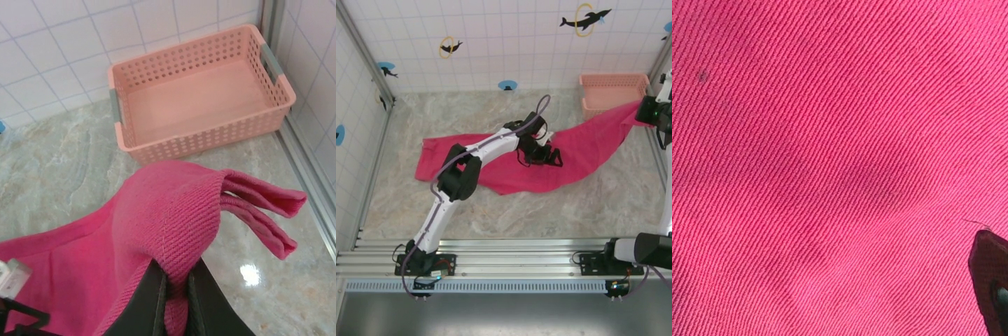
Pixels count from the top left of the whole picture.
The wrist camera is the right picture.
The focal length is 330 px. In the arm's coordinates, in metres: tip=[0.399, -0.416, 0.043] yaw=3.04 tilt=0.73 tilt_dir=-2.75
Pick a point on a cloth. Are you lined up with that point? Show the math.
Cloth: at (807, 99)
Spot straight below the gripper: (799, 242)
Offset right in the image ~ 0.003 m
Offset up in the image ~ 0.042 m
Image right, in the arm's axes = (cos(yaw), sin(yaw)) = (cos(3.04), sin(3.04)) = (-0.995, 0.101)
Image up, in the arm's axes = (-sin(yaw), cos(yaw)) = (-0.101, -0.995)
Move = offset right * image right + offset up * image up = 0.003 * (-0.995, 0.101) + 0.042 * (-0.101, -0.995) = (-0.007, -0.041) m
Goal = tip + move = (0.399, -0.416) + (-0.007, -0.041) = (0.392, -0.457) m
Length of the move = sqrt((-0.007)**2 + (-0.041)**2) = 0.042 m
Lined up (within 0.02 m)? 0.042 >= 0.02, so no
